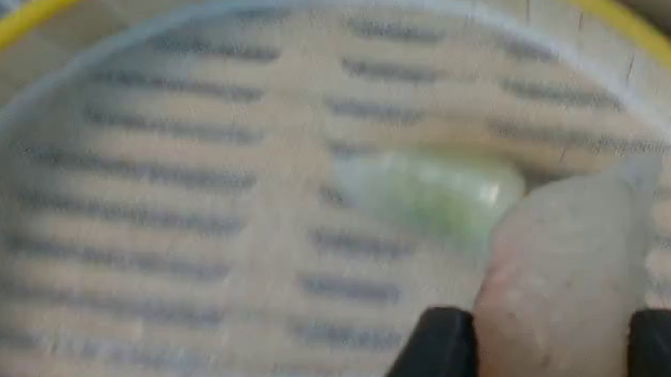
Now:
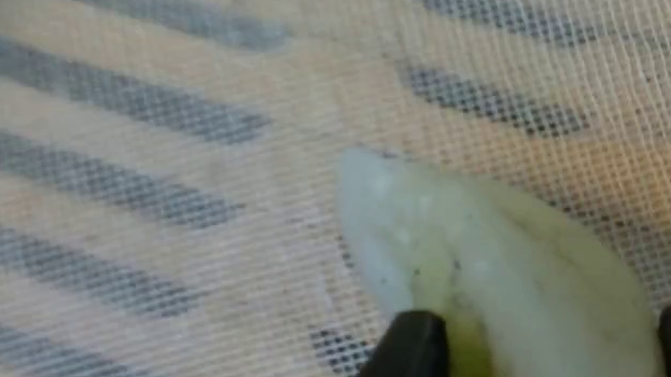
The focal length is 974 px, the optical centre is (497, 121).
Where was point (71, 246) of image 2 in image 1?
[157, 258]
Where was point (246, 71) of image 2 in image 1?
[242, 157]
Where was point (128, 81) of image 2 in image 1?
[180, 169]
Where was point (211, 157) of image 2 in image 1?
[228, 203]
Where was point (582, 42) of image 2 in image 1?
[414, 123]
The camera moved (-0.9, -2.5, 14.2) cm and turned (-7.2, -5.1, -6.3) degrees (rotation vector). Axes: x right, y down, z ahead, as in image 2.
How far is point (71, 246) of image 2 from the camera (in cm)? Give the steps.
Match in image 1: (157, 258)
Lens distortion: small
Corrected for the turn = (157, 258) rotated by (7.2, 5.1, 6.3) degrees = (248, 101)
Shift in x = 248 − 71 = 177 px
Pixels from centre = 248 − 497 = -249 px
Depth = (focal length × move right − pixels from centre × move ahead) ÷ shift = (974 × (-0.9) − (-249) × 14.2) ÷ 177 = (-876.6 − (-3535.8)) ÷ 177 = 2659.2 ÷ 177 = 15.0 cm
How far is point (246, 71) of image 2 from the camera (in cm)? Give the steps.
Match in image 1: (242, 157)
Lens distortion: small
Corrected for the turn = (242, 157) rotated by (7.2, 5.1, 6.3) degrees = (336, 12)
Shift in x = 336 − 246 = 90 px
Pixels from centre = 336 − 497 = -161 px
Depth = (focal length × move right − pixels from centre × move ahead) ÷ shift = (974 × (-0.9) − (-161) × 14.2) ÷ 90 = (-876.6 − (-2286.2)) ÷ 90 = 1409.6 ÷ 90 = 15.7 cm
